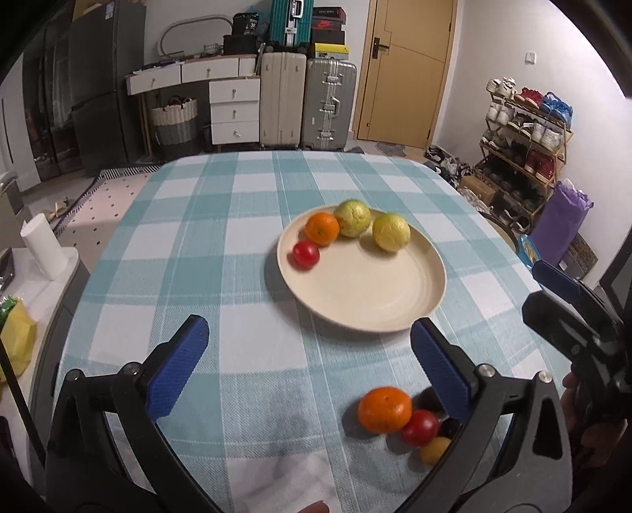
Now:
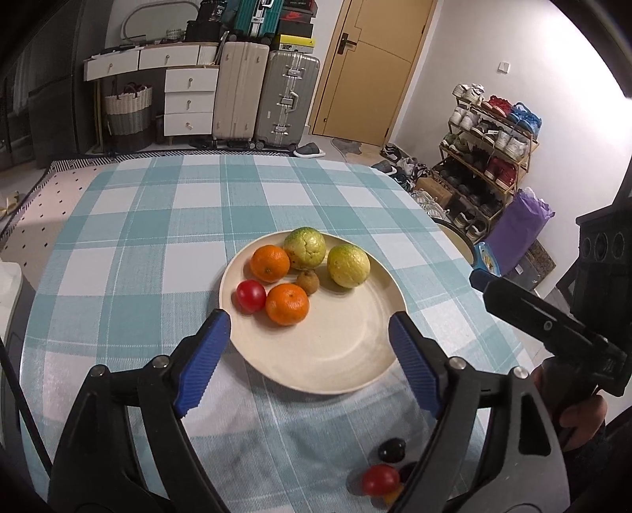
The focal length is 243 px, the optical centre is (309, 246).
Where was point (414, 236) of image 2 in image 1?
[453, 217]
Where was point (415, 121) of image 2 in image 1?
[454, 121]
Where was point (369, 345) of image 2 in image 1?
[411, 300]
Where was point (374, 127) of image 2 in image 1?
[416, 129]
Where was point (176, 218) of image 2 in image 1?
[236, 200]
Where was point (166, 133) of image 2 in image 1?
[214, 142]
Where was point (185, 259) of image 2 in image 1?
[246, 229]
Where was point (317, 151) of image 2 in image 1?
[362, 153]
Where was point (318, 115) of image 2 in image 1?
[360, 120]
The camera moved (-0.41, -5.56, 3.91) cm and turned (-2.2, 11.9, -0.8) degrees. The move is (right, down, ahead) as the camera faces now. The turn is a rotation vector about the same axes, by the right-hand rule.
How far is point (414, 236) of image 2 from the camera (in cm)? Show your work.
Same point in image 1: (453, 217)
Lens distortion: too large to triangulate
Depth by eye ≈ 44.8 cm
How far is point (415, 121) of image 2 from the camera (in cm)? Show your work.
Same point in image 1: (454, 121)
Lens distortion: too large to triangulate
Depth by eye ≈ 215.6 cm
